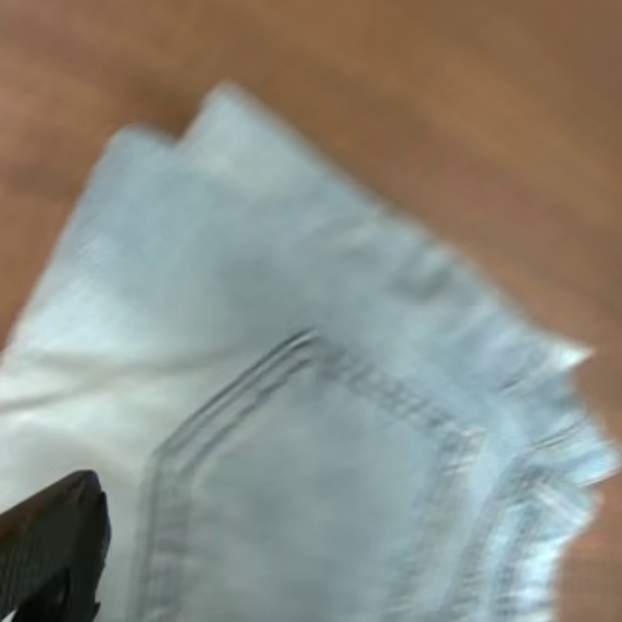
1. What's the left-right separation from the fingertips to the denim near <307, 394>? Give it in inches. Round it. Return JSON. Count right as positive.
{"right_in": -1}
